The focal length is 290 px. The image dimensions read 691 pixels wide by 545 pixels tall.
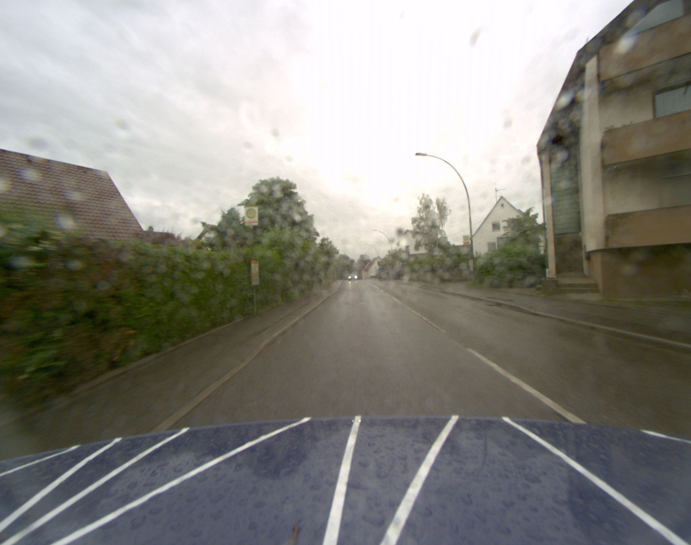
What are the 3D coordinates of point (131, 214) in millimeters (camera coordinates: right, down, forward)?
(-12519, -3396, 17601)

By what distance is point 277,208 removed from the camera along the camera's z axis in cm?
2810

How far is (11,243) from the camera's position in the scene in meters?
3.18

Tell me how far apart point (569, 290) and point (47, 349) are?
48.7 ft

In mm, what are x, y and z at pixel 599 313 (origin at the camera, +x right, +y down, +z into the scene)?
(7642, 1219, 8231)

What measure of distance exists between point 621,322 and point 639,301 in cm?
346

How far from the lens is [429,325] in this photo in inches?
325

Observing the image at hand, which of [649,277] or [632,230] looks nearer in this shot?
[632,230]

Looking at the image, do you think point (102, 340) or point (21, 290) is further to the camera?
point (102, 340)

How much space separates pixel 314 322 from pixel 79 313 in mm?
6447

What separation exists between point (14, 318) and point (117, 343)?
4.40ft

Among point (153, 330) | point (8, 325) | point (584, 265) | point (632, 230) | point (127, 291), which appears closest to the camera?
point (8, 325)

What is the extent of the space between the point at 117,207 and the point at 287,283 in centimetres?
1175

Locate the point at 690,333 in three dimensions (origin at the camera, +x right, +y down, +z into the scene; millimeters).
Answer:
(7169, 1257, 5616)

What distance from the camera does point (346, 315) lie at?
11.1 meters

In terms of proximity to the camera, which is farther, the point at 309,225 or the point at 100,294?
the point at 309,225

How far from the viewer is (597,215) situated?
31.6 ft

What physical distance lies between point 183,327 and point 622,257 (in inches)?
524

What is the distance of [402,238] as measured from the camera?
219 feet

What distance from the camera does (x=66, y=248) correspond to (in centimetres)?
394

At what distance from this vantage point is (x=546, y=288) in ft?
38.0

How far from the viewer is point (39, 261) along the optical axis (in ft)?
10.9

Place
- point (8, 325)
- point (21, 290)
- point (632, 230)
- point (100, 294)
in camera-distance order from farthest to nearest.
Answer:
point (632, 230) > point (100, 294) > point (21, 290) > point (8, 325)
